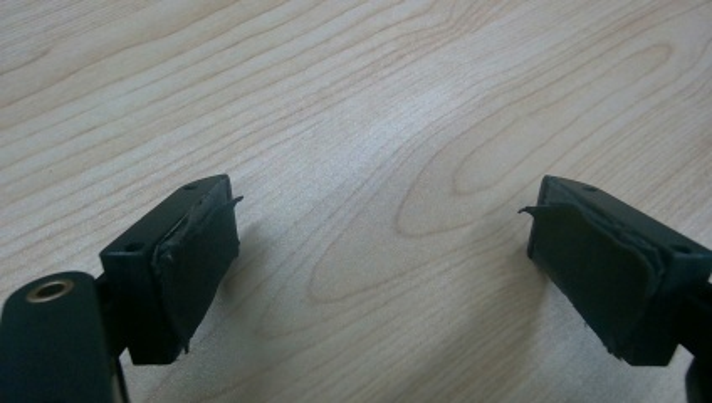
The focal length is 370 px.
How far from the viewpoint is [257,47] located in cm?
13.6

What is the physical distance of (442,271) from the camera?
0.349 feet

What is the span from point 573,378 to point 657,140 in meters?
0.08

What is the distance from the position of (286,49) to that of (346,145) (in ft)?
0.15

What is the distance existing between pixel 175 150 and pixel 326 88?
0.06m

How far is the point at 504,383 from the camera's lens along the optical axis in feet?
0.32

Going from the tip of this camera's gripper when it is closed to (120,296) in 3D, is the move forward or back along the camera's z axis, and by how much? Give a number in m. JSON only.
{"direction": "back", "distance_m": 0.047}

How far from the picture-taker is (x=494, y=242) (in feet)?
0.36

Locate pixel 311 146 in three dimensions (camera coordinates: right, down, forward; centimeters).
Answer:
(-1.5, -1.8, 12.1)

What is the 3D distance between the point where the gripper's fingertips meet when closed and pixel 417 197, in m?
0.01

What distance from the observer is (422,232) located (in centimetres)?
11.0

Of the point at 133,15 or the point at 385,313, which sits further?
the point at 133,15

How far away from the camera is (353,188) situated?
116 mm

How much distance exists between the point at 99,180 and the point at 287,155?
0.199ft

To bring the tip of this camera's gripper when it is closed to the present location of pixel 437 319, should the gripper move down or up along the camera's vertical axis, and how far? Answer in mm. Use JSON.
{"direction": "down", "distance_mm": 32}

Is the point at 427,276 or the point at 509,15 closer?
the point at 427,276

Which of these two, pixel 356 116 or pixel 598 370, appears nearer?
pixel 598 370

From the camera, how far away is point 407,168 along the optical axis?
4.65 inches

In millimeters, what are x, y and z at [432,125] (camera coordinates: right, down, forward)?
(26, -26, 124)

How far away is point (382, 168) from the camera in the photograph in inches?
4.68

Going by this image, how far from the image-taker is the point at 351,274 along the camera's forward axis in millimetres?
107

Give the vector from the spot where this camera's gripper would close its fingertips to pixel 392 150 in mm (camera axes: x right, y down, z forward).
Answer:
(2, -19, 10)

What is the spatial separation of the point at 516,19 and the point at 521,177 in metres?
0.07

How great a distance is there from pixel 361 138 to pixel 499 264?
2.30 inches

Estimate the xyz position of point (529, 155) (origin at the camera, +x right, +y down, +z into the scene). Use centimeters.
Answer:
(5.6, -1.5, 11.7)
